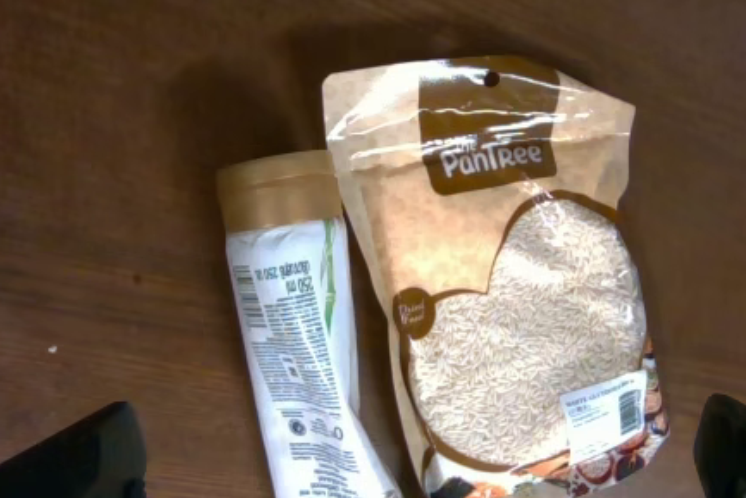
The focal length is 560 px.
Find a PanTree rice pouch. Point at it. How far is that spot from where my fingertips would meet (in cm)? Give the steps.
Where the fingertips would meet: at (417, 430), depth: about 9.5 cm
PanTree rice pouch: at (478, 143), depth: about 27.3 cm
Forward = object depth - fingertip depth = 27.3 - 9.5 = 17.8 cm
Right of the fingertips: about 2.8 cm
Down from the fingertips: about -7.7 cm
Straight-line distance = sqrt(forward^2 + right^2 + down^2) = sqrt(17.8^2 + 2.8^2 + (-7.7)^2) = 19.6 cm
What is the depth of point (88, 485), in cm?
8.0
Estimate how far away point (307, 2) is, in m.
0.26
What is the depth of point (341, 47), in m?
0.27
